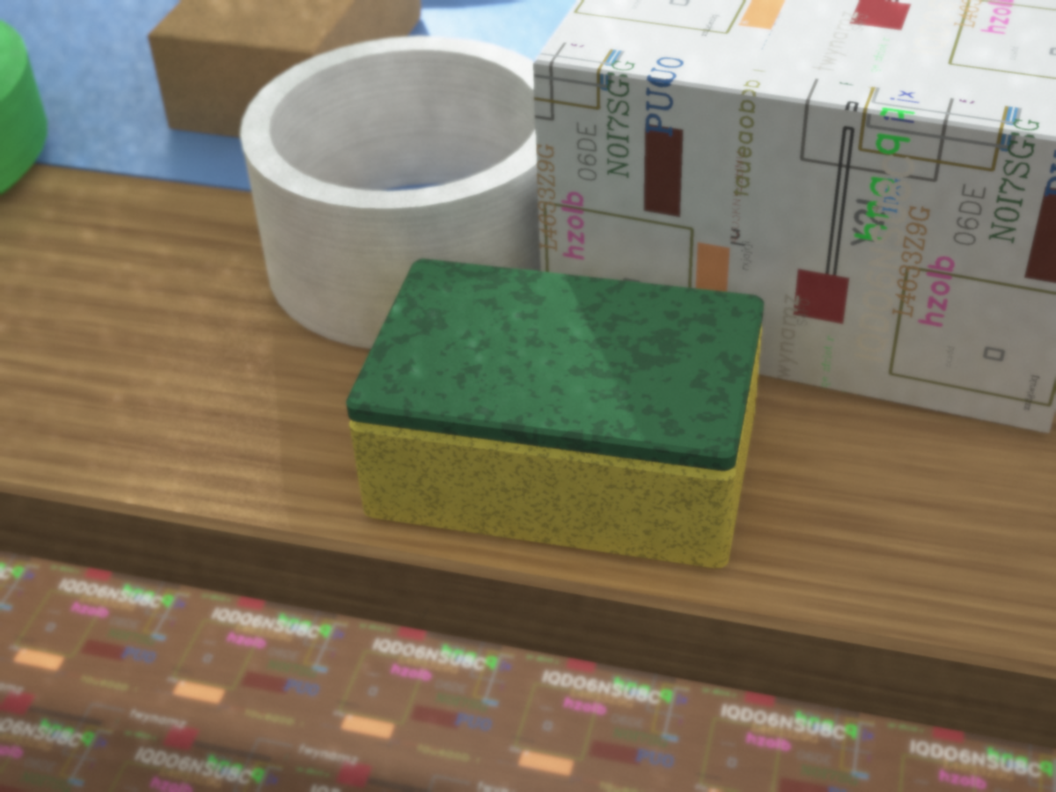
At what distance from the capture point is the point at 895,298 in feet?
1.19

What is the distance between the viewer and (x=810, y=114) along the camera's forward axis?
1.112 feet

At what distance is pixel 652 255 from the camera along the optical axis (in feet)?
1.25

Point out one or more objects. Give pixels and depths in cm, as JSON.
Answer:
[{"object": "sponge", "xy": [560, 410], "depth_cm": 33.2}]

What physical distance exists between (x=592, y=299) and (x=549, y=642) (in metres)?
0.09

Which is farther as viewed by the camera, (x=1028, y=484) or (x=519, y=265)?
(x=519, y=265)

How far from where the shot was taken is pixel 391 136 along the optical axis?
458mm

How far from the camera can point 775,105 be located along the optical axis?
34.1 centimetres

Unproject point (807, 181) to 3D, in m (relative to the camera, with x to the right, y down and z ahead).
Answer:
(0.067, -0.051, 0.351)

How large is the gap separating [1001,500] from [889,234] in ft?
0.23

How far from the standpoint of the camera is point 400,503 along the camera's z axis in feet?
1.16

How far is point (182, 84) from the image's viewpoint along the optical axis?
0.49m

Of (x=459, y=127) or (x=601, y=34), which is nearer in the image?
(x=601, y=34)

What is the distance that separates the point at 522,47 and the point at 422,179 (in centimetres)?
9.3

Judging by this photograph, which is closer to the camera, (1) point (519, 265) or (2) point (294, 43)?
(1) point (519, 265)

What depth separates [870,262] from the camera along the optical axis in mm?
359

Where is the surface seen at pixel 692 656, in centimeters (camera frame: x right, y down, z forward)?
(3.9, 6.2, 34.9)

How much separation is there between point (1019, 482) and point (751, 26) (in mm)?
131
